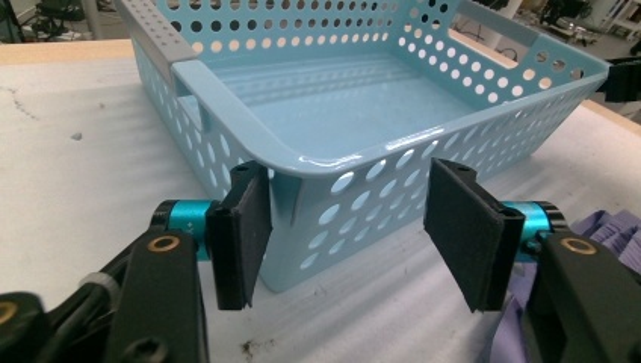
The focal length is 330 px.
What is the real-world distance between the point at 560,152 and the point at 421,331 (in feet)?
0.873

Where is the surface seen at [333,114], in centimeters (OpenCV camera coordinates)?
(1.0, -5.5, 26.9)

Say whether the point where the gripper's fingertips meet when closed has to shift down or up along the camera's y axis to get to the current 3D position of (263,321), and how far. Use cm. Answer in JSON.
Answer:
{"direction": "down", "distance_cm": 5.7}

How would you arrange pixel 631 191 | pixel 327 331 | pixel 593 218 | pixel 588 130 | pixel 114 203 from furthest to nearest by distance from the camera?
pixel 588 130, pixel 631 191, pixel 593 218, pixel 114 203, pixel 327 331

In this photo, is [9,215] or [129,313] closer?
[129,313]

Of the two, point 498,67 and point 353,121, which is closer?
point 353,121

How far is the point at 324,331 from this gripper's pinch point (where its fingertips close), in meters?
0.069

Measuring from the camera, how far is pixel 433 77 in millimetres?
349

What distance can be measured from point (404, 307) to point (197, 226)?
0.396 ft

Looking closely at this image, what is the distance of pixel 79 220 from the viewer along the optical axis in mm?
153

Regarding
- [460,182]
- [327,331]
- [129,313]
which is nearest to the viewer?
[129,313]

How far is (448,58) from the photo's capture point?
329 millimetres

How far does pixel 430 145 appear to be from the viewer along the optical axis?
117 millimetres

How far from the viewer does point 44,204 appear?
15.4cm

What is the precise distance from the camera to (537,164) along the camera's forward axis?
0.286 meters

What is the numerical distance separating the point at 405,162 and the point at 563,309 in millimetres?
67

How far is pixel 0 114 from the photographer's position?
0.191 m

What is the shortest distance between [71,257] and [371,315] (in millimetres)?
133

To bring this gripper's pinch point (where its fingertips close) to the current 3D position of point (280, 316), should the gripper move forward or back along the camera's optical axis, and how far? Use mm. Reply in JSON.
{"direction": "forward", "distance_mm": 29}

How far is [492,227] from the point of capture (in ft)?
0.220

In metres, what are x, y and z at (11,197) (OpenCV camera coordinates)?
(-0.146, 0.007, 0.154)

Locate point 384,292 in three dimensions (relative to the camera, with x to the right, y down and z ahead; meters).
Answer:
(0.031, 0.054, 0.160)

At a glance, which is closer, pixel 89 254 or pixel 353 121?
pixel 89 254

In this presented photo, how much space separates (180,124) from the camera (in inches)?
7.04

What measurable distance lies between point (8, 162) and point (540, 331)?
0.759 ft

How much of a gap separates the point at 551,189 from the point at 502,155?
0.083 m

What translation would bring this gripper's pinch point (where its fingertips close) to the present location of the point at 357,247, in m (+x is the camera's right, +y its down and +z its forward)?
(0.009, 0.031, 0.053)
